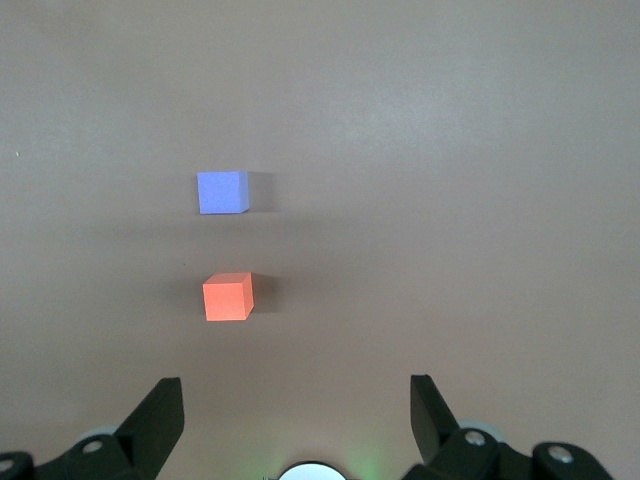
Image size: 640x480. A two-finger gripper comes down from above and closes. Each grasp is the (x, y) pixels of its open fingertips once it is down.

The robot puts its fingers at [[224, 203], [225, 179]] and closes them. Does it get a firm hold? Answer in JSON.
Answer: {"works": false, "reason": "too_narrow"}

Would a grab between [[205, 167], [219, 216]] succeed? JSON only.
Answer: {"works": true}

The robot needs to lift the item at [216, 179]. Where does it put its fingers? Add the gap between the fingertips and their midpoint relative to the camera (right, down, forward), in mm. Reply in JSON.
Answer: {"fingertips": [[223, 219], [226, 162]], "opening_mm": 86, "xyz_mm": [-149, -77, 590]}

